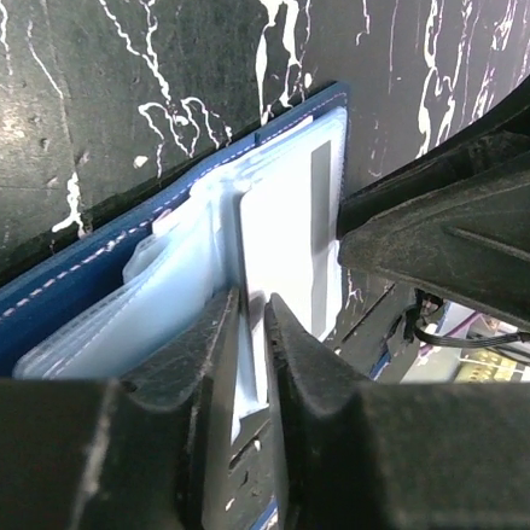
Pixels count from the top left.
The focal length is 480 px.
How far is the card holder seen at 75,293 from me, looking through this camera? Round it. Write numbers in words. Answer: ten centimetres
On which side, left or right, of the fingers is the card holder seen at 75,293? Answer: left
